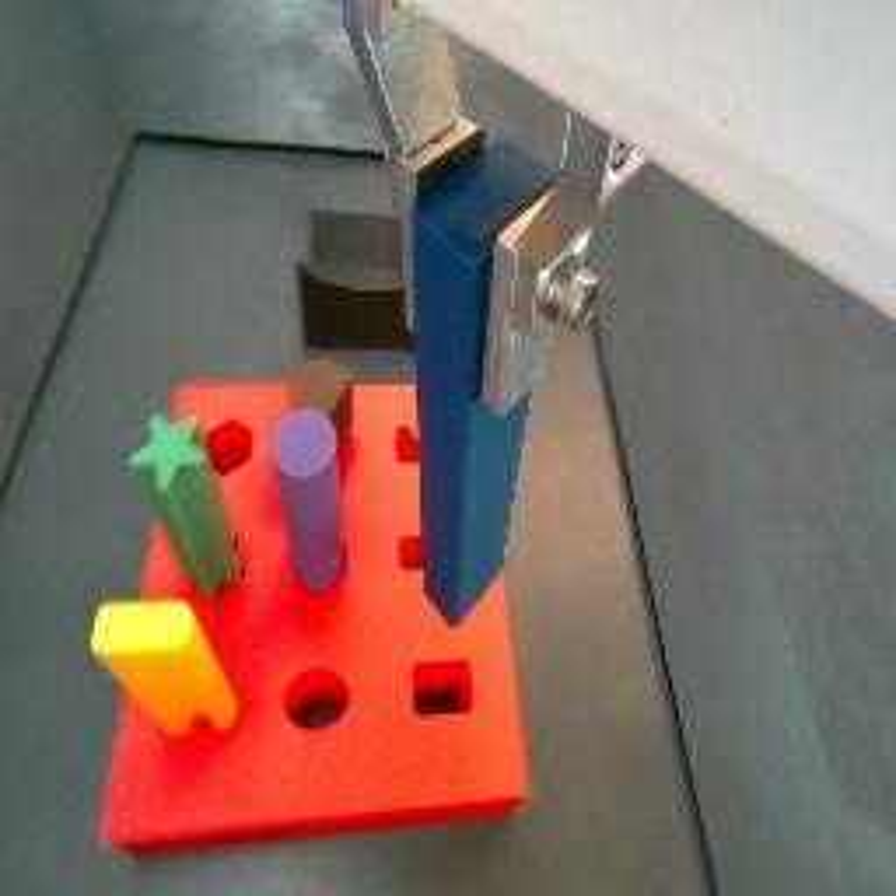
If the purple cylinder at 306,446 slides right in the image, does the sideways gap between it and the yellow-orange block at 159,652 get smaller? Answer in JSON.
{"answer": "no"}

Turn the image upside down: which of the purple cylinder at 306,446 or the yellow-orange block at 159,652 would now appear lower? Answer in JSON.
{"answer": "the purple cylinder"}

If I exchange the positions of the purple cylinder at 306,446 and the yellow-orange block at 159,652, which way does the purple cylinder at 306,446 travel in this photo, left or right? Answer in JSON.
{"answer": "left"}

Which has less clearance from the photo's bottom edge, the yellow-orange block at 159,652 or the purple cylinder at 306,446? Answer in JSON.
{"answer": "the yellow-orange block"}

